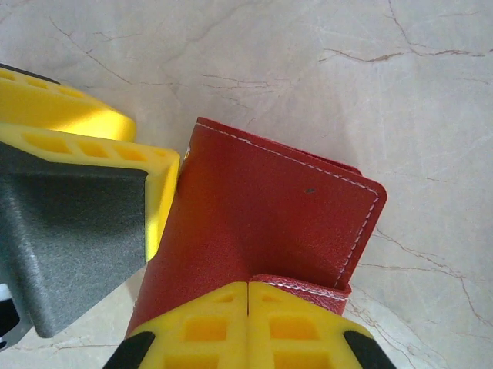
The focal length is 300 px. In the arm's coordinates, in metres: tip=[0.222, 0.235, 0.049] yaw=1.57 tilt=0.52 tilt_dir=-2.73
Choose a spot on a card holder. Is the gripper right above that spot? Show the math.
Card holder: at (262, 208)
Going straight down, the gripper lands at: (256, 285)
Gap right in the picture ≈ 0.002 m
Gap up in the picture ≈ 0.027 m
Picture right, in the arm's axes = (cos(yaw), sin(yaw)) = (cos(1.57), sin(1.57)) = (0.001, 1.000)
Picture up, in the arm's axes = (-sin(yaw), cos(yaw)) = (-1.000, 0.001)
Move = gap right × picture right + gap up × picture up = 0.002 × (0.001, 1.000) + 0.027 × (-1.000, 0.001) = (-0.027, 0.002) m
New position = tip + move = (0.222, 0.235) + (-0.027, 0.002) = (0.195, 0.237) m
Distance to move = √((-0.027)² + 0.002²) = 0.027 m
Lined up (within 0.02 m)? 0.027 ≥ 0.02, so no
